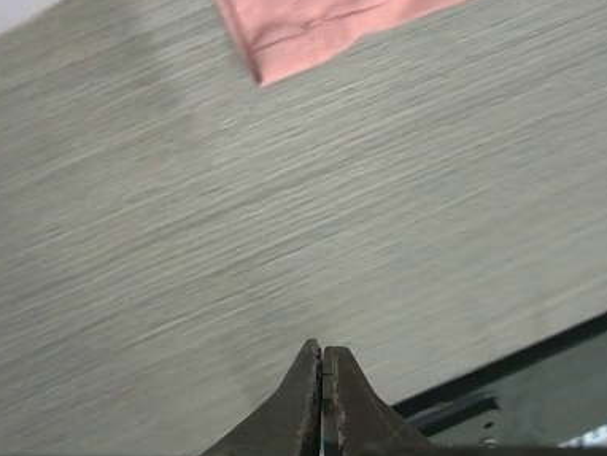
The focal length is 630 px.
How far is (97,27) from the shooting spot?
0.621 feet

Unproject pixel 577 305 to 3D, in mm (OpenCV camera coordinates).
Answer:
(151, 43, 333)

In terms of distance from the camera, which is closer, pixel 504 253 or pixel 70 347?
pixel 70 347

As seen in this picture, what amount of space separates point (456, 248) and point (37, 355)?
18.4cm

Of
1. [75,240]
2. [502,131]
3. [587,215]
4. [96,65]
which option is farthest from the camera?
[587,215]

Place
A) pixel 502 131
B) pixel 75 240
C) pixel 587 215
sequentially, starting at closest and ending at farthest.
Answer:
pixel 75 240
pixel 502 131
pixel 587 215

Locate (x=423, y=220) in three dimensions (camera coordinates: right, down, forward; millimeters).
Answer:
(52, -3, 267)

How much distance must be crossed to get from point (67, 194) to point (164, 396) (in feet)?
0.37

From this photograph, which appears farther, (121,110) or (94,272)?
(94,272)

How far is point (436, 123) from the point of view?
9.45 inches

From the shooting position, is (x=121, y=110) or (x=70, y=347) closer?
(x=121, y=110)

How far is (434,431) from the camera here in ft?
1.17

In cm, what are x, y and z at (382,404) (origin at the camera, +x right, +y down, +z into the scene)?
(1.3, 2.9, 10.0)

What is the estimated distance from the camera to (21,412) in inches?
10.54

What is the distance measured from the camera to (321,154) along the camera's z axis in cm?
23.5

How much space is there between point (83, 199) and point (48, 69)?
0.05 meters

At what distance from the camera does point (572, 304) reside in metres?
0.33

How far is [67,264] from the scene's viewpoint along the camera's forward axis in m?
0.23

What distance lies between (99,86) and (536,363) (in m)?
0.28

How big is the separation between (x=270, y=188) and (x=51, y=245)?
0.265 ft

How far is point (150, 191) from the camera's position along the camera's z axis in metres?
0.23

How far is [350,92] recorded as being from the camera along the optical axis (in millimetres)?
223

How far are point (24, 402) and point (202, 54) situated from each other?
16.7cm
